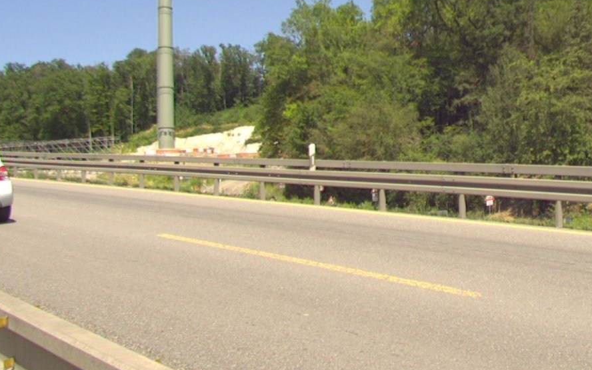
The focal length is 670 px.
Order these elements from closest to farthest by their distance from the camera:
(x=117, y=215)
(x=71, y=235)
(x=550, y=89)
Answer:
(x=71, y=235) → (x=117, y=215) → (x=550, y=89)

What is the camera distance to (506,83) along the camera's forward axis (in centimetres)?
5078

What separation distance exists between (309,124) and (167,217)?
5529cm

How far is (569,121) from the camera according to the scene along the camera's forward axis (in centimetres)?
5228

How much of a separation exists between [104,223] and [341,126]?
4592cm

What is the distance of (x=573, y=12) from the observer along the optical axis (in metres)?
48.5

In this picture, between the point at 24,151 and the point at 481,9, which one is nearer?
the point at 24,151

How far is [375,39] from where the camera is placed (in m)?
75.1

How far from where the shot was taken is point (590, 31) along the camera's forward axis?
48511mm

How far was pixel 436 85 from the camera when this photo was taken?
233 ft

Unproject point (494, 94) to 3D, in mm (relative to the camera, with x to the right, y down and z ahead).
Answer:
(15736, -6949, 50995)

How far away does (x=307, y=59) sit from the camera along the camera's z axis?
7893cm

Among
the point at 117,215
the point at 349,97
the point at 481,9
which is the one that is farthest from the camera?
the point at 481,9

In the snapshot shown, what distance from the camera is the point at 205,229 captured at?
35.9ft

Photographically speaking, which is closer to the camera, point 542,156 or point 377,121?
point 542,156

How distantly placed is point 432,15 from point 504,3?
16.1 m

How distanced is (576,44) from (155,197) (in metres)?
40.6

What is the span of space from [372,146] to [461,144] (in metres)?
7.78

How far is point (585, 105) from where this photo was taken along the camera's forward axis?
45.4 meters

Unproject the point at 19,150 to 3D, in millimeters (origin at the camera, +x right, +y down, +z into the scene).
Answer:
(-4173, -566, 11265)

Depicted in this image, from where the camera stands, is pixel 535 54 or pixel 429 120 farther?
pixel 429 120

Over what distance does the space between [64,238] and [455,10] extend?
188 feet

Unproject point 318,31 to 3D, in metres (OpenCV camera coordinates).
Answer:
(2.63, -17.56, 77.85)
